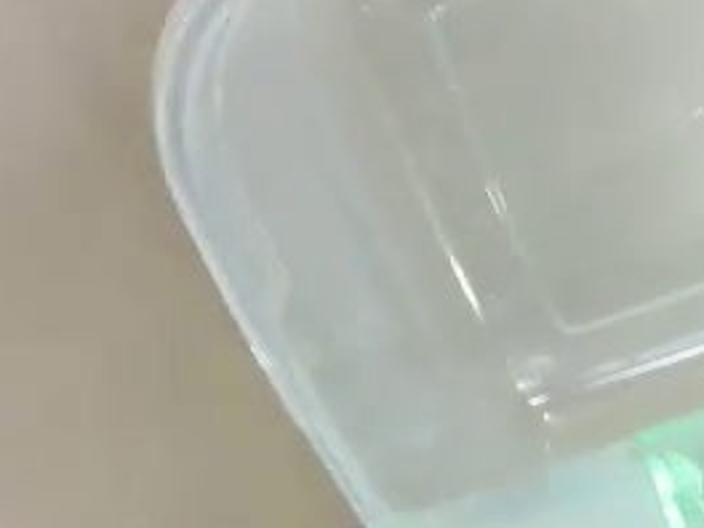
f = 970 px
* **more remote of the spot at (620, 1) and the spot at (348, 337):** the spot at (348, 337)
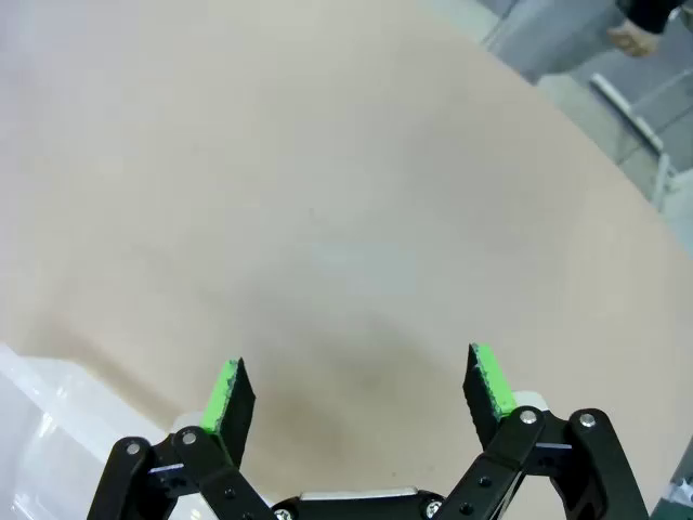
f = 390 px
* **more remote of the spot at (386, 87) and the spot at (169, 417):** the spot at (386, 87)
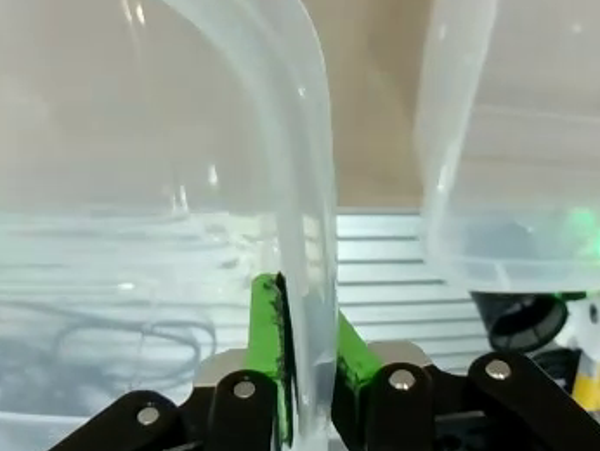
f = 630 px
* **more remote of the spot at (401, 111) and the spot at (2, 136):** the spot at (401, 111)
